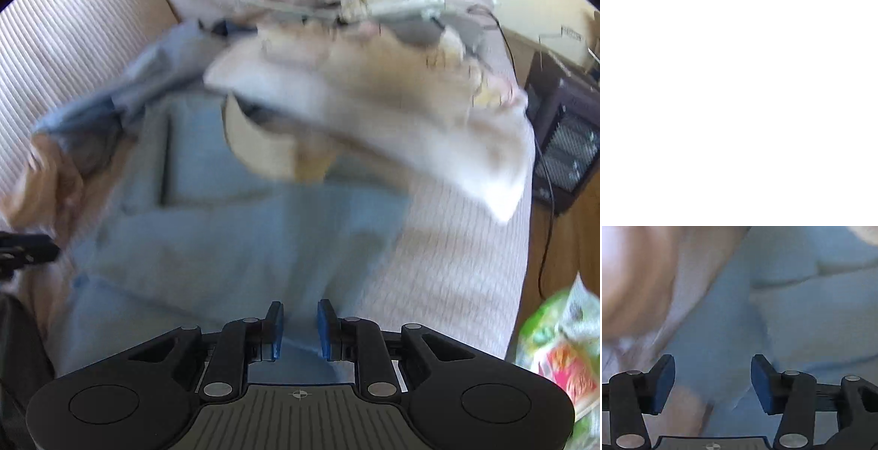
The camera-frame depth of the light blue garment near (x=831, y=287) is 0.254 m.
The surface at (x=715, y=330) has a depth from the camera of 0.216 m.
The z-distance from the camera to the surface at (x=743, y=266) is 0.229 m.
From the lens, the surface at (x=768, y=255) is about 0.236 m away.
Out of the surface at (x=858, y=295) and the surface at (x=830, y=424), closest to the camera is the surface at (x=830, y=424).
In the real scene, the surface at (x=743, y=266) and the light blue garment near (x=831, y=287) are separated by 0.090 m, point to point.
